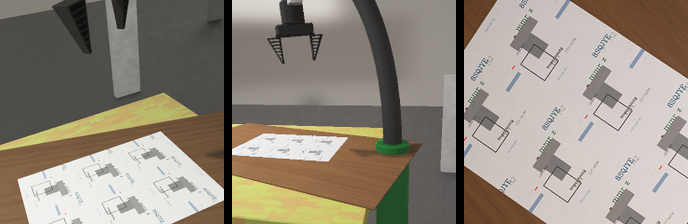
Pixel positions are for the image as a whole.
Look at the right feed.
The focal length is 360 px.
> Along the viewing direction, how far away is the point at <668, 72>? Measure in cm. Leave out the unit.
38.6
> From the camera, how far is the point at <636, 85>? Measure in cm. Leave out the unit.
38.4
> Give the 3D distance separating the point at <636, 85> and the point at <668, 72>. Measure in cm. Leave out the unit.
3.5
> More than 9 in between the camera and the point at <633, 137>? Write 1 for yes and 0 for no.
1
